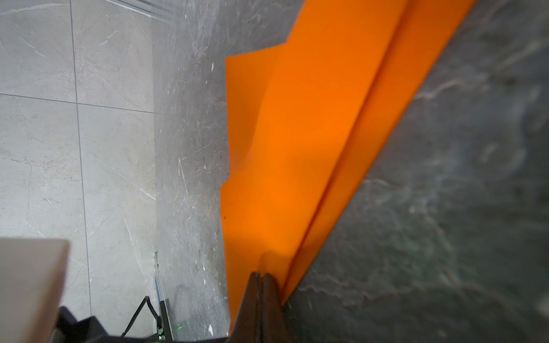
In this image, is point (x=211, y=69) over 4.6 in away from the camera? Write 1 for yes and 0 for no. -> 1
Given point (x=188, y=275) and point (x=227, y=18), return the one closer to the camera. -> point (x=227, y=18)
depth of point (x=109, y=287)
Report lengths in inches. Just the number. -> 23.8
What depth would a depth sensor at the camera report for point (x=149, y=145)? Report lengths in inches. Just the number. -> 24.3
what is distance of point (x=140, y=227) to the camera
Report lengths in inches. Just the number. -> 24.8
